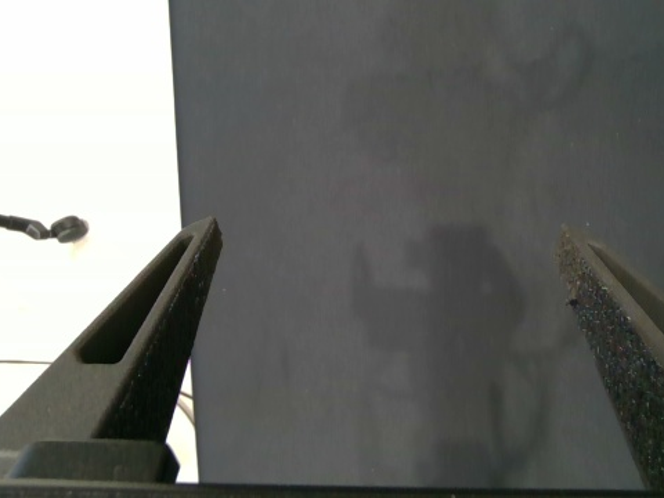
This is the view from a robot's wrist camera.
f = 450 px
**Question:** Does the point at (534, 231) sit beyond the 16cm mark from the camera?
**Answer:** Yep

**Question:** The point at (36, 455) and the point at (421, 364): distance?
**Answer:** 31.9cm

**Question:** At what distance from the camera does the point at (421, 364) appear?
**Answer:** 35.5cm

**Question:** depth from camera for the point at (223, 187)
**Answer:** 38.6cm

